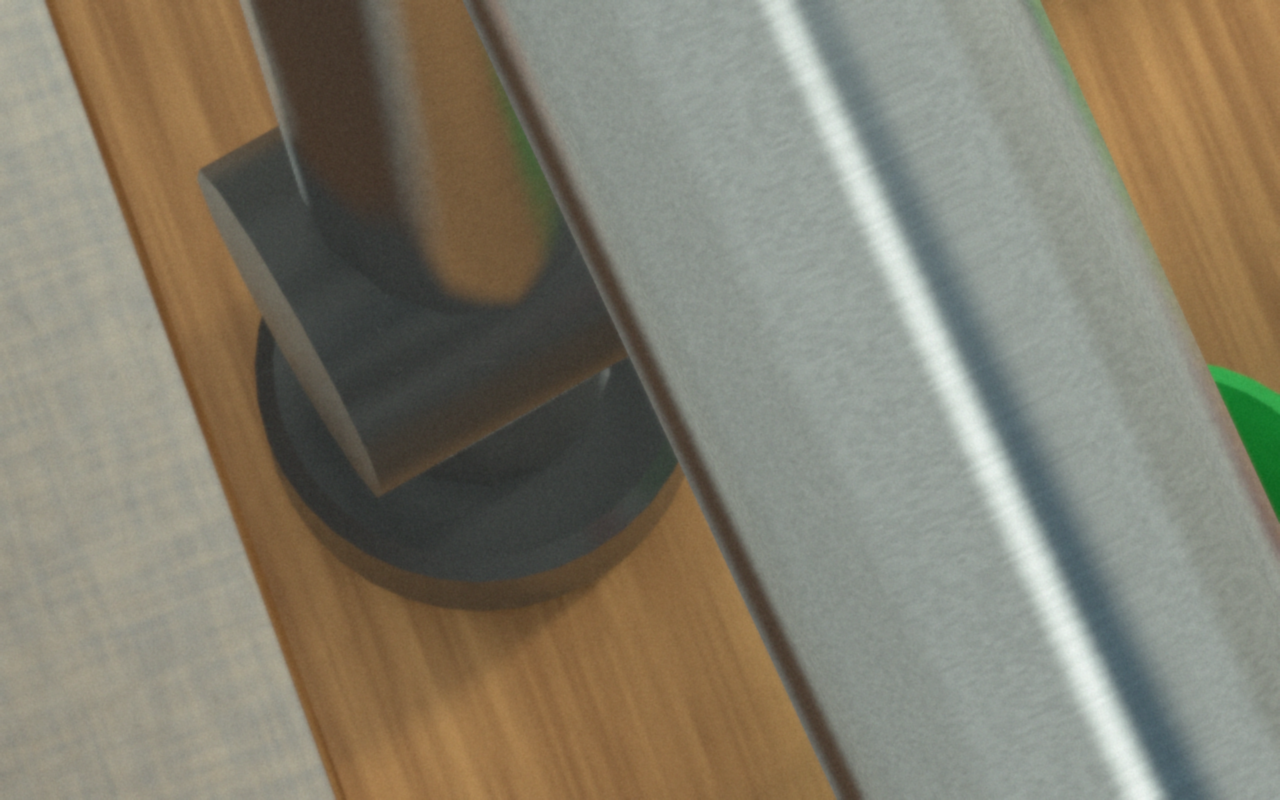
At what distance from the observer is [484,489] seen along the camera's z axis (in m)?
0.92

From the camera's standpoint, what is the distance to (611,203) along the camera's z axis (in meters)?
0.45

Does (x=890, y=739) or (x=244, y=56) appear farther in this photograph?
(x=244, y=56)

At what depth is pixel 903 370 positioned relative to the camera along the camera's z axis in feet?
1.44

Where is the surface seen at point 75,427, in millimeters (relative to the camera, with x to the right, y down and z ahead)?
(-221, 11, 1810)

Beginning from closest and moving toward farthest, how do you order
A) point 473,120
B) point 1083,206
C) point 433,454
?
point 1083,206 < point 473,120 < point 433,454

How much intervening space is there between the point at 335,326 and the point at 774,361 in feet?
1.22

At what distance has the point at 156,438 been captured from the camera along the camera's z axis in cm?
180.9

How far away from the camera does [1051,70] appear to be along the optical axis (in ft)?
1.49

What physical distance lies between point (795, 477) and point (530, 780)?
0.50 meters

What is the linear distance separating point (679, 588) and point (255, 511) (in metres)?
0.09

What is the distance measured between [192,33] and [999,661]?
1.849 ft

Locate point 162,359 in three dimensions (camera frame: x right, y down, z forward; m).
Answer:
(-0.188, -0.016, 1.818)

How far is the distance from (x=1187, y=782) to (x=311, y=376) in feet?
1.37

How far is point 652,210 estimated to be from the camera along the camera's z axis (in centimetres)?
44.6

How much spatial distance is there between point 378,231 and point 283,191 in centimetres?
3.9

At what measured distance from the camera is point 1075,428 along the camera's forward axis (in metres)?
0.44

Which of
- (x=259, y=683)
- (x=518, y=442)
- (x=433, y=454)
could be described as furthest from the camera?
(x=259, y=683)

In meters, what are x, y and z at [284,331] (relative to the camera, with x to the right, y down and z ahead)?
(-0.065, -0.013, 0.847)

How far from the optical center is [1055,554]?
0.44 m

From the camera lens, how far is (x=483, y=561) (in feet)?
3.01

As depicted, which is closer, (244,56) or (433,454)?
(433,454)
